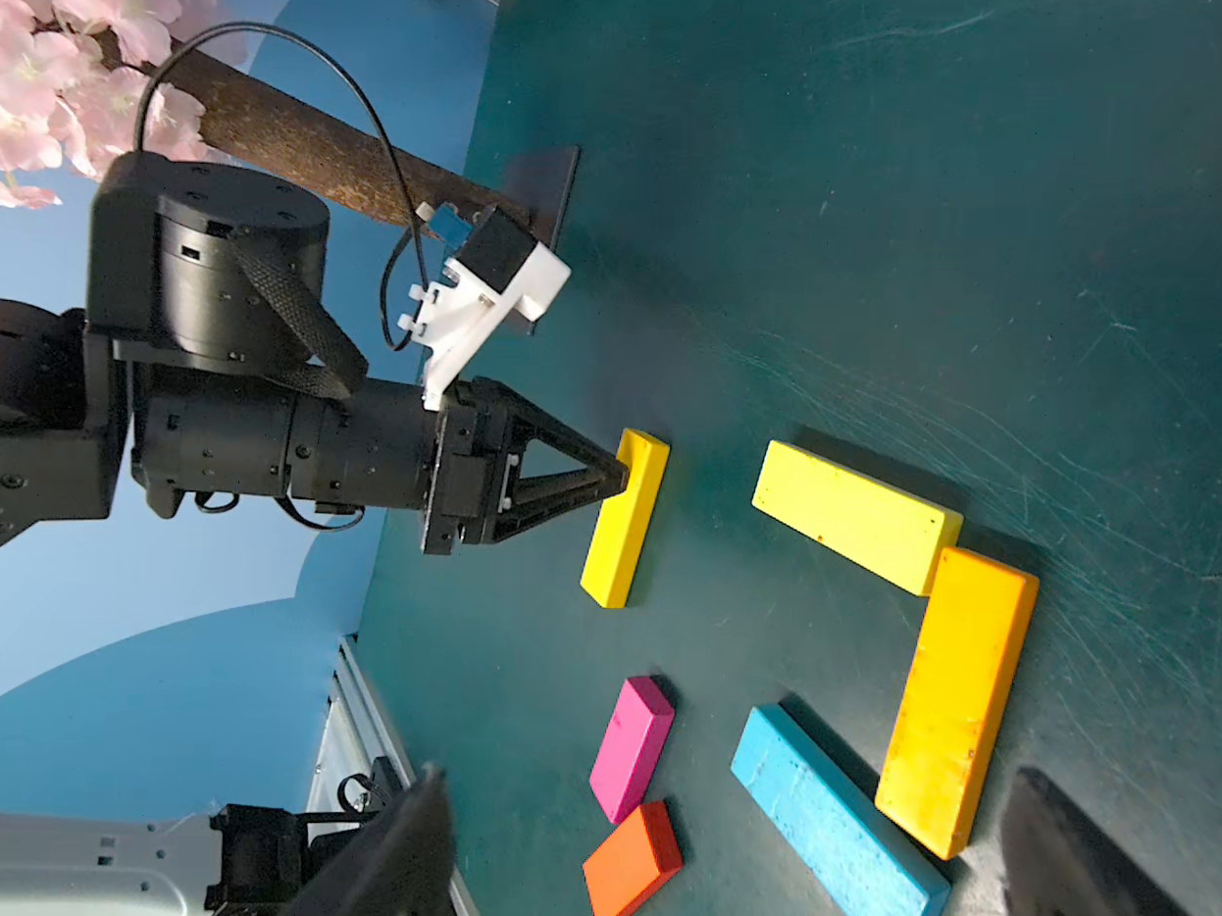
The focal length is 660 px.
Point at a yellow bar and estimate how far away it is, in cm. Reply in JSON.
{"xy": [983, 598], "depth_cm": 21.1}
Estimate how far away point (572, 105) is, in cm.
53.2
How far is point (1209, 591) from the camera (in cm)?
17.8
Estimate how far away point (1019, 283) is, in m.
0.231
